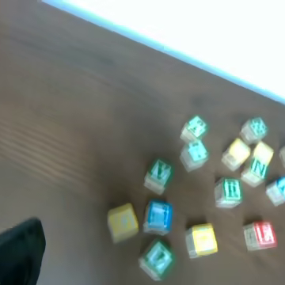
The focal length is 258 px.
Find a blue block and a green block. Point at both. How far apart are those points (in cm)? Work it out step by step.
Blue block: pixel (158, 215), depth ~ 33.1 cm
Green block: pixel (157, 255), depth ~ 30.8 cm
Difference across the image ~ 4.1 cm
Depth difference = 33.1 - 30.8 = 2.3 cm
Distance = sqrt(difference across the image**2 + depth difference**2) = sqrt(4.1**2 + 2.3**2) = 4.7 cm
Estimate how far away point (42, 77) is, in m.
0.431
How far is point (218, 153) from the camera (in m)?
0.445
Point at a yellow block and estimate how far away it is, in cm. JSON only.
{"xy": [122, 222], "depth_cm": 31.7}
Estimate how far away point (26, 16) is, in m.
0.495
